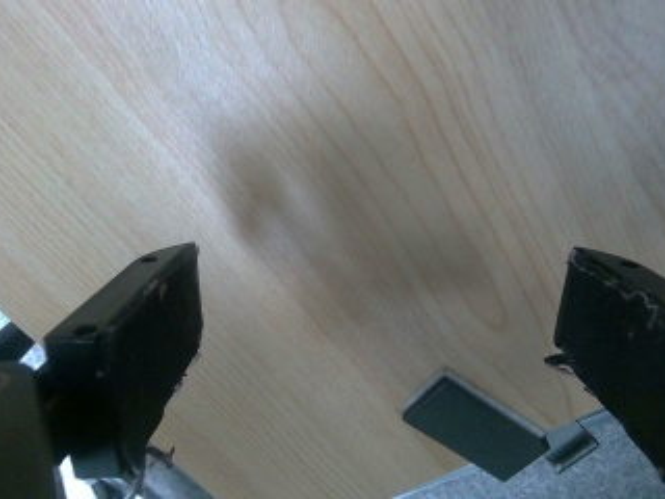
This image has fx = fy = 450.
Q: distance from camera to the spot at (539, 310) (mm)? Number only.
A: 128
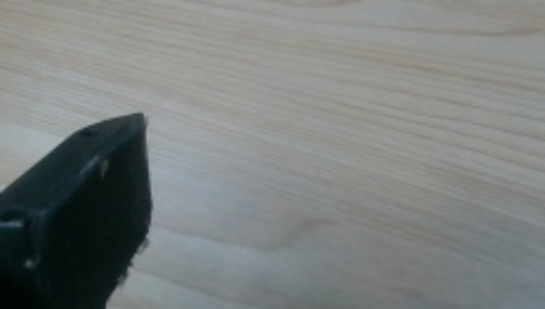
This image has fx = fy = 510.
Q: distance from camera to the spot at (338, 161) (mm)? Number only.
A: 149
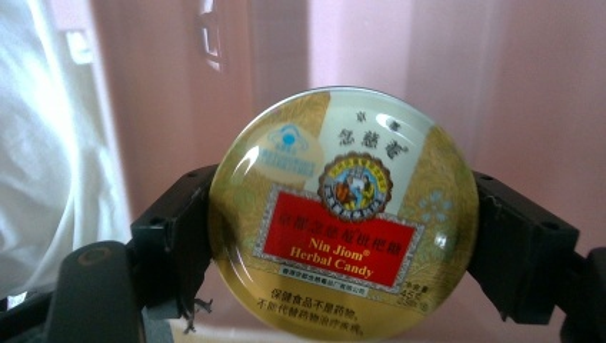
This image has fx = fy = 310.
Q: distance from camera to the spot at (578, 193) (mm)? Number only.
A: 197
